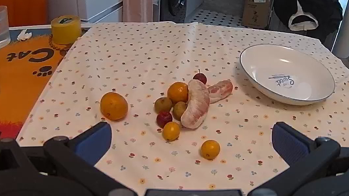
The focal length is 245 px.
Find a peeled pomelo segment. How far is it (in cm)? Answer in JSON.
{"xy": [196, 108], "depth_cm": 36.2}
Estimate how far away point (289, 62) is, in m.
0.537
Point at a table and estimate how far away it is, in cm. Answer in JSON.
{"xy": [136, 57], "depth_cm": 52.4}
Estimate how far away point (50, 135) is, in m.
0.307
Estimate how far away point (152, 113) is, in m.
0.381
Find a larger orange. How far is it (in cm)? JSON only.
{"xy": [114, 106], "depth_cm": 34.1}
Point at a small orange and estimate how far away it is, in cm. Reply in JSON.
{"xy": [210, 149], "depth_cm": 30.9}
